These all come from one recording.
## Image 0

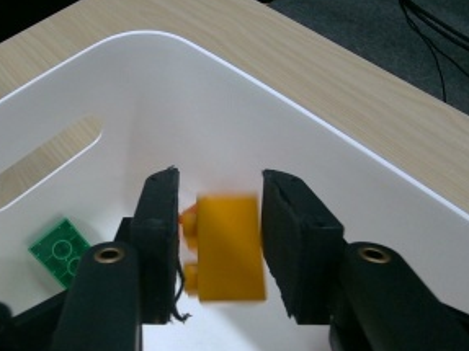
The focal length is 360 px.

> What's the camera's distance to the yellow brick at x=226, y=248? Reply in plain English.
The depth is 0.092 m.
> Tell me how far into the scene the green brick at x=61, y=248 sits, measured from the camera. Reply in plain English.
Depth: 0.227 m.
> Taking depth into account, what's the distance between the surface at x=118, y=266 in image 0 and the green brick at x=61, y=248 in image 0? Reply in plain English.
Estimated: 0.193 m.
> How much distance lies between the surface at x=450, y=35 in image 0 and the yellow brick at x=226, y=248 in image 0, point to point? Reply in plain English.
My estimate is 1.627 m.
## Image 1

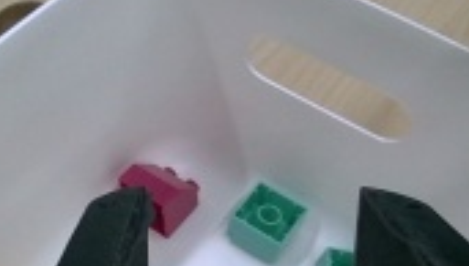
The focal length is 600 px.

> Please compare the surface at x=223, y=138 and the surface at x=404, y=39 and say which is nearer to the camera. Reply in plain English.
Looks like the surface at x=404, y=39.
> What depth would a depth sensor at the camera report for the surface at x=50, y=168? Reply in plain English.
Roughly 0.272 m from the viewpoint.
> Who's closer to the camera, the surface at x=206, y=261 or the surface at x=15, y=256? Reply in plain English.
Should be the surface at x=15, y=256.
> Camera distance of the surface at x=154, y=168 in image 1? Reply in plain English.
Looks like 0.334 m.
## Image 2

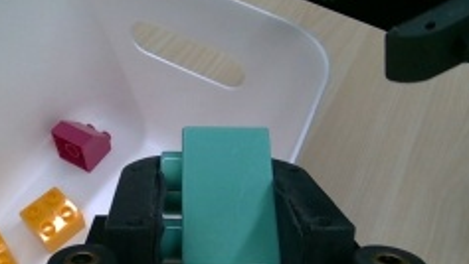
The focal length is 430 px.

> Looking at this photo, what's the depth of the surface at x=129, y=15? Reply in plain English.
Looks like 0.281 m.
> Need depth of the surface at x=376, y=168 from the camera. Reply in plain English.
The depth is 0.386 m.
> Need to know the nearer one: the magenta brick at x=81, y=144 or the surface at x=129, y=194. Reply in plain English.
It's the surface at x=129, y=194.
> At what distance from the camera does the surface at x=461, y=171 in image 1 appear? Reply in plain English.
About 0.255 m.
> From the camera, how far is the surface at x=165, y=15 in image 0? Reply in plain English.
Roughly 0.421 m.
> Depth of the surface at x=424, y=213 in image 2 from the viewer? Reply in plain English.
Around 0.364 m.
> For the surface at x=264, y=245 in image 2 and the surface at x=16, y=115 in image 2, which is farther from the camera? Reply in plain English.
My answer is the surface at x=16, y=115 in image 2.
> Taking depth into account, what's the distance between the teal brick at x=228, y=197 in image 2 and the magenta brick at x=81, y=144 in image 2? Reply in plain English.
That's roughly 0.246 m.
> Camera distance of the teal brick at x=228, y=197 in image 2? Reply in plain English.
The camera is 0.083 m from the teal brick at x=228, y=197 in image 2.
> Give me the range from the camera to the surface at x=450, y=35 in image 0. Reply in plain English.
The depth is 1.408 m.
